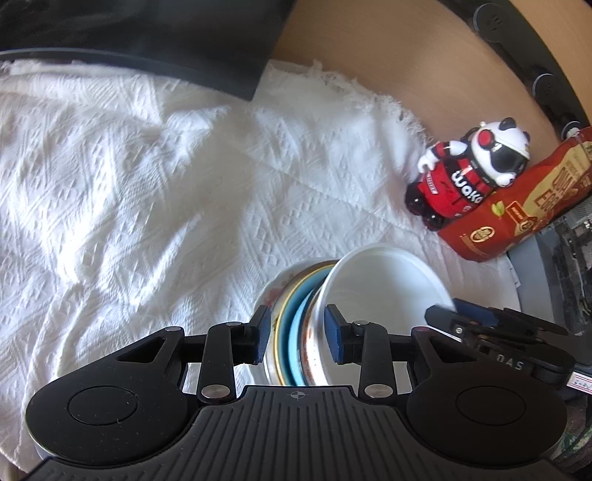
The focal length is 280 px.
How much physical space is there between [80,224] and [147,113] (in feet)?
0.45

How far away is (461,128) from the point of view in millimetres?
388

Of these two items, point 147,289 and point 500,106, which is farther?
point 500,106

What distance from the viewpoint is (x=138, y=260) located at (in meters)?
0.22

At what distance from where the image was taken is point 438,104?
362 millimetres

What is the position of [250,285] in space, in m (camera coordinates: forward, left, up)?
(0.279, 0.048, -0.042)

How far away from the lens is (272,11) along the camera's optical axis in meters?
0.19

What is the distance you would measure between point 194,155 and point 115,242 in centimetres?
11.6

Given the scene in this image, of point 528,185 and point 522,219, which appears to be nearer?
point 528,185

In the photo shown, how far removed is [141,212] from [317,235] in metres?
0.20

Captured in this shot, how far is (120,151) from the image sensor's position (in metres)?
0.22

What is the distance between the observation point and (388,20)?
26.6 cm

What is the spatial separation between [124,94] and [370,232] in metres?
0.36

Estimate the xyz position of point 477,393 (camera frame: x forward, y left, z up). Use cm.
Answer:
(5.2, -4.7, -3.9)

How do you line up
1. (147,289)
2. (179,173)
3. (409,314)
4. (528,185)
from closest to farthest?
1. (409,314)
2. (147,289)
3. (179,173)
4. (528,185)

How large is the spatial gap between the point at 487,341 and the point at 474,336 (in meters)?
0.01

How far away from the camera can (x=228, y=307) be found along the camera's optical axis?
258 millimetres

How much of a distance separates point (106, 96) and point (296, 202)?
0.887 feet

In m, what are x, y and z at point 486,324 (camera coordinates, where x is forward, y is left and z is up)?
(0.206, -0.177, -0.075)

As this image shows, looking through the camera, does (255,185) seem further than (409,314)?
Yes

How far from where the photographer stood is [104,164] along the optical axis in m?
0.22

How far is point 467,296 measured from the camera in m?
0.42

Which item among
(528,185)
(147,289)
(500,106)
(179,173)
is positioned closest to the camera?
(147,289)
